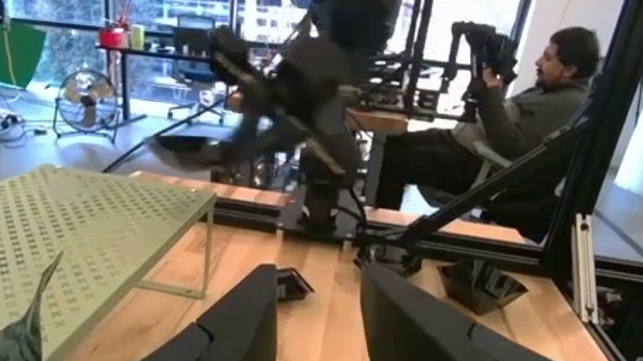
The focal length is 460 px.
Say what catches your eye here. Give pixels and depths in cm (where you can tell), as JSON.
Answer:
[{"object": "fan", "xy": [85, 95], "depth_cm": 404.1}, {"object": "seated person", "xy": [517, 105]}]

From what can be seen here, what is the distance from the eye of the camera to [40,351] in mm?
165

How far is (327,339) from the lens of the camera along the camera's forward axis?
496mm

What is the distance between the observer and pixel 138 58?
4.445 m

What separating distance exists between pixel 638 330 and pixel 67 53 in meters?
5.000

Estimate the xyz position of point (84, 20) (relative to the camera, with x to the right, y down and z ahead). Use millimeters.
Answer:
(-2323, -1568, 4372)

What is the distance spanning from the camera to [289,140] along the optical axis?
17.16 inches

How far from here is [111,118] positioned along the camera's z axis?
4140mm

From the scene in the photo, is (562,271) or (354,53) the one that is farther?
(562,271)

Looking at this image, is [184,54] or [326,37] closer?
[326,37]

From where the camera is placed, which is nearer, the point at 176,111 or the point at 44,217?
the point at 44,217

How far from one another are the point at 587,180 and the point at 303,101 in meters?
0.453

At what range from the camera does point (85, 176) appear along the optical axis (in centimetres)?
49.0

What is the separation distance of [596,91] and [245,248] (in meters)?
0.516

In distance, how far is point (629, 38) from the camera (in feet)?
1.962

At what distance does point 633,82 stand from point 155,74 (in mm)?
4473

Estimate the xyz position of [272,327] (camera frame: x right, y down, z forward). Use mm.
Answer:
(-10, 30, 90)

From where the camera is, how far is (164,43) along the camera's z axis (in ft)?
14.461
